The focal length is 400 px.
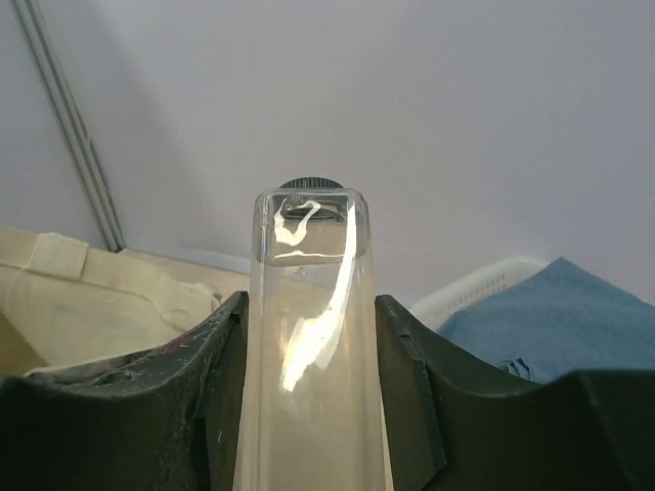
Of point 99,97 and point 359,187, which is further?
point 99,97

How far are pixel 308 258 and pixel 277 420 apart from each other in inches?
2.30

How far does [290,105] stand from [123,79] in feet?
1.129

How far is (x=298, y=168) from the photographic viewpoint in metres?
0.639

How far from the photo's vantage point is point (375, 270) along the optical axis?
0.664 meters

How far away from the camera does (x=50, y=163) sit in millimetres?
785

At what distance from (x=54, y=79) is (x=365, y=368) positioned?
88.7 cm

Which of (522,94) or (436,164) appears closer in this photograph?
(522,94)

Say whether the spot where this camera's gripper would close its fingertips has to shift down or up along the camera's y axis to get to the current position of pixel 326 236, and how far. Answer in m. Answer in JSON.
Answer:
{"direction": "up", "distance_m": 0.025}

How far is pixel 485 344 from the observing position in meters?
0.433

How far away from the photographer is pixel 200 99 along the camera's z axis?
661 mm

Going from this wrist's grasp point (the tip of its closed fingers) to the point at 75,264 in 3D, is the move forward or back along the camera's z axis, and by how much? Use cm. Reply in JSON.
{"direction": "forward", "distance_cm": 16.3}

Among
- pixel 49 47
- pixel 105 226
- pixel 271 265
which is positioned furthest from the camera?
pixel 105 226

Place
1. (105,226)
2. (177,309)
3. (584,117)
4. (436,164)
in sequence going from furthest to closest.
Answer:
(105,226)
(436,164)
(584,117)
(177,309)

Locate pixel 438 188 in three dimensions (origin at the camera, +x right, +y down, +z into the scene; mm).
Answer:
(154, -83, 555)

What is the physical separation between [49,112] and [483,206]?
81.2cm

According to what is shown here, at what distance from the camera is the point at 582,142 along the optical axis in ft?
1.499

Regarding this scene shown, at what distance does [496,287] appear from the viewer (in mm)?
518

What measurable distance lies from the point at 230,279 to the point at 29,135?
46.7 centimetres

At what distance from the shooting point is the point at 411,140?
0.541m

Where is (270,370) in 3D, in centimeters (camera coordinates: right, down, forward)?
(-2.0, 4.3, 14.1)

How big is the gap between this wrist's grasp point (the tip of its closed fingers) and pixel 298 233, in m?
0.027

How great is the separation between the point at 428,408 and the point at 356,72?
52.7 cm

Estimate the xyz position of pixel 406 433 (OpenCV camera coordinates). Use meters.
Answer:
(0.019, 0.044, 0.095)

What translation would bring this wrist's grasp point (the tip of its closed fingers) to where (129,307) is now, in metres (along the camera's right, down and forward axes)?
(-0.149, 0.025, 0.158)

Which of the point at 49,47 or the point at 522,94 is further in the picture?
the point at 49,47

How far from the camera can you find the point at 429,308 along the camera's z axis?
469mm
